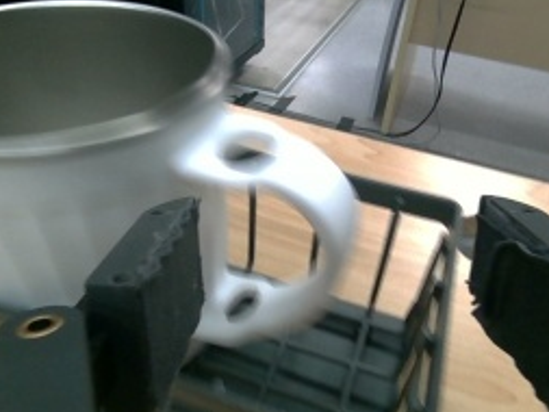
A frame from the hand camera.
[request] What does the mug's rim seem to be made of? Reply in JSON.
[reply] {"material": "metal"}
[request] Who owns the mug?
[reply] Can't tell from the photo
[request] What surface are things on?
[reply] A light wood-look tabletop
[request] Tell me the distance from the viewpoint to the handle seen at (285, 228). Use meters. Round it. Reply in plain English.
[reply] The estimated depth of the handle seen at (285, 228) from the camera is 0.3 m.
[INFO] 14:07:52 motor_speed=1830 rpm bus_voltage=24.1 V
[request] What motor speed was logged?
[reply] The logged motor speed was 1830 rpm.
